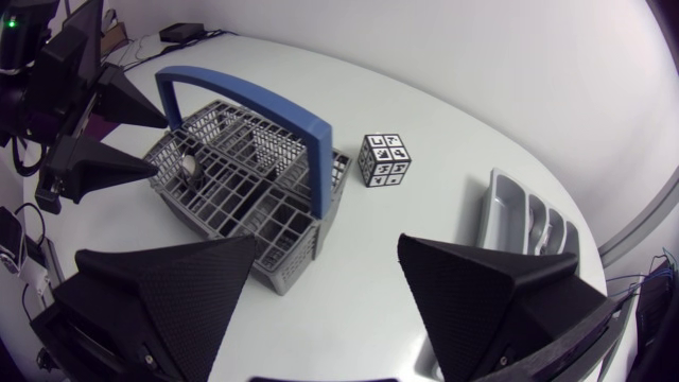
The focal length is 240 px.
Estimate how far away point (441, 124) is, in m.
0.521
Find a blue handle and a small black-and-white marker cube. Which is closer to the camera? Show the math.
Blue handle: pixel (286, 115), depth: about 14.6 cm
Small black-and-white marker cube: pixel (385, 159), depth: about 34.3 cm
Compare the depths: 14.6 < 34.3
Closer: blue handle
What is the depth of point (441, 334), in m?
0.061
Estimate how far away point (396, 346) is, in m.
0.237
